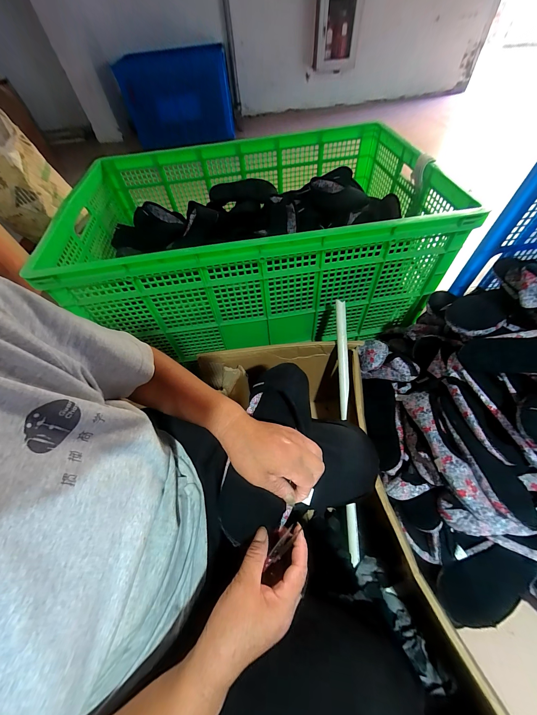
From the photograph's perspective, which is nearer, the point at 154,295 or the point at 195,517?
the point at 195,517

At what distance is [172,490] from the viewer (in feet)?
1.09

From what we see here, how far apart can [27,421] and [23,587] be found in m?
0.11

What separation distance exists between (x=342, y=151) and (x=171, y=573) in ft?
4.13

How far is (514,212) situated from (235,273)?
0.63 metres

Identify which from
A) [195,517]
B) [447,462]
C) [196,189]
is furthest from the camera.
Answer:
[196,189]

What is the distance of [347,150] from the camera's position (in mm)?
946

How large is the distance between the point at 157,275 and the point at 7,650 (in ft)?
1.88

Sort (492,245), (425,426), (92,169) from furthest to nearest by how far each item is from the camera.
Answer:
(92,169), (492,245), (425,426)

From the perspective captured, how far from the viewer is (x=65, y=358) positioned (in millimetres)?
238

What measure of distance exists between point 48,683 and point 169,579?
12.8cm

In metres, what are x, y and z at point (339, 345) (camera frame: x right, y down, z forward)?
(0.182, -0.029, 0.658)

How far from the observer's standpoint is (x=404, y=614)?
0.54 metres

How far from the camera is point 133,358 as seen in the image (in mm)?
313

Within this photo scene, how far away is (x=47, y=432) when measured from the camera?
8.24 inches

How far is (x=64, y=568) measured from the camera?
0.20 m

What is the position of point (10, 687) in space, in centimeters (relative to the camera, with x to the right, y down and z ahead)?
(-17.0, 21.7, 16.9)

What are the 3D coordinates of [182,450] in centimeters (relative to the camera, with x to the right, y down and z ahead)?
(-13.3, 14.3, 39.7)

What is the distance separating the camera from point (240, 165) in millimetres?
957

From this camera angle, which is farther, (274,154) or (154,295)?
(274,154)

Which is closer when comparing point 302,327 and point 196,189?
point 302,327

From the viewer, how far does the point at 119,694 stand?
26.3cm

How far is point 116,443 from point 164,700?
0.22 meters
